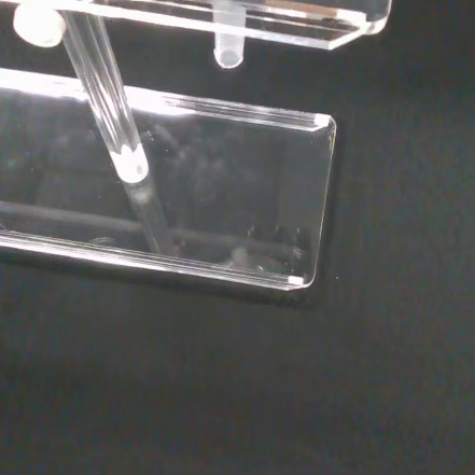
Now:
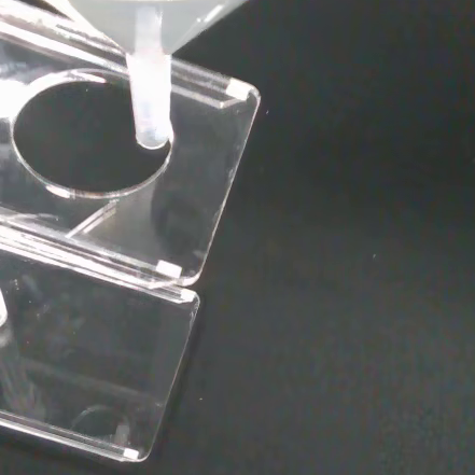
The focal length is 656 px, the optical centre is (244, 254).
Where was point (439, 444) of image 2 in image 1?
out of view
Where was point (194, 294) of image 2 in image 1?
[329, 118]
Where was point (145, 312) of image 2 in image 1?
[283, 146]
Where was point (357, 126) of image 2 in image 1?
out of view
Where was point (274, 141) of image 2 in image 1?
out of view
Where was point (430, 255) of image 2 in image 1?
out of view
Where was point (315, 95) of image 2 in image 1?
out of view
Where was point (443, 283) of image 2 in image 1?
out of view
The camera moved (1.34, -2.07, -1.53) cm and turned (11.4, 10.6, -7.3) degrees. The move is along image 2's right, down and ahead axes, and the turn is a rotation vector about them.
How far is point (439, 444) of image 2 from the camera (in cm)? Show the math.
Match in image 1: out of view, so can't triangulate
Estimated depth ≈ 35.7 cm
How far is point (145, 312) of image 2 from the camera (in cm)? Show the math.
Match in image 1: (283, 146)
Lens distortion: small
Without the rotation = (283, 146) rotated by (-11.4, -10.6, 7.3) degrees = (166, 275)
Parallax in y = 275 - 312 = -37 px
Pixels from centre = 275 - 254 = 21 px
Depth = (focal length · move down - pixels from centre · move ahead) / parallax = (656 · (-2.07) - 21 · (-1.53)) / (-37) = (-1357.92 - (-32.13)) / (-37) = -1325.79 / (-37) = 35.8 cm
